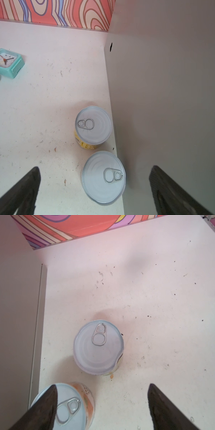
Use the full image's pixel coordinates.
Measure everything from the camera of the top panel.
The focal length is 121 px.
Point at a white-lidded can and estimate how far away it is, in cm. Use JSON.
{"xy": [103, 177], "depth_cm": 20.2}
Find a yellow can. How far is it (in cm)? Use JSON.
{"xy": [93, 124], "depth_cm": 23.8}
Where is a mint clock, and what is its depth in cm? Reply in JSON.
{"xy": [5, 62], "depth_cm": 31.4}
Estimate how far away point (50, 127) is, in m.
0.283
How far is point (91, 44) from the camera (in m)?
0.432
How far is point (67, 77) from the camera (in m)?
0.353
